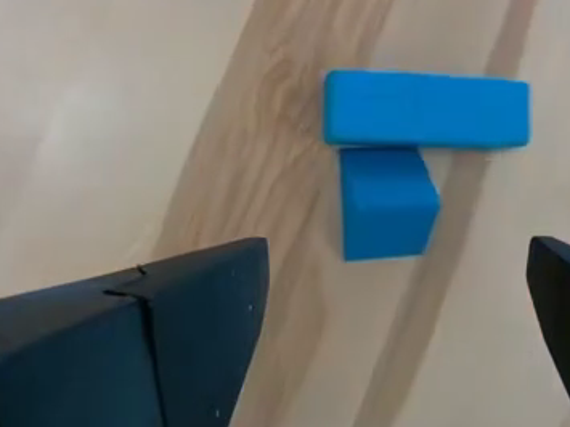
* **fingers to the blue block at (416, 109) forward along the gripper's pointing direction:** 85 millimetres
* **the blue block at (416, 109) lateral side relative to the gripper:** right
* **Aim at the blue block at (416, 109) image vertical direction:** up
